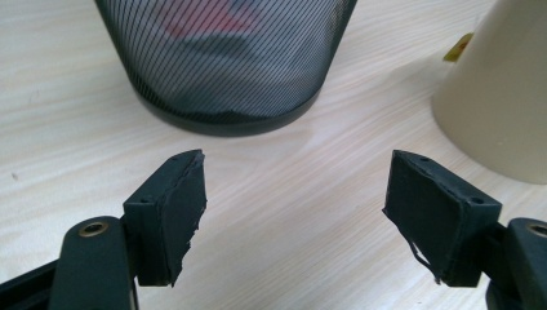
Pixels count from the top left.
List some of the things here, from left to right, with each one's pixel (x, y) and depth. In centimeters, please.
black mesh basket: [222, 67], 18.8 cm
yellow object: [453, 56], 28.2 cm
beige cup: [492, 103], 21.4 cm

